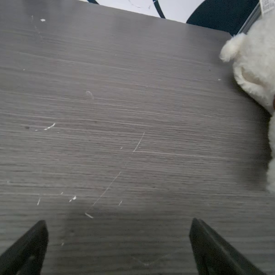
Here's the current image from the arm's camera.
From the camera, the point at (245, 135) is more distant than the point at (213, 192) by 2.1 in.
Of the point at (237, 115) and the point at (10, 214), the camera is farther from the point at (237, 115).
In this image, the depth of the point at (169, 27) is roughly 13.7 in.
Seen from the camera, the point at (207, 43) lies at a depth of 13.5 in.
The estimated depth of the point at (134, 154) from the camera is 6.1 in.
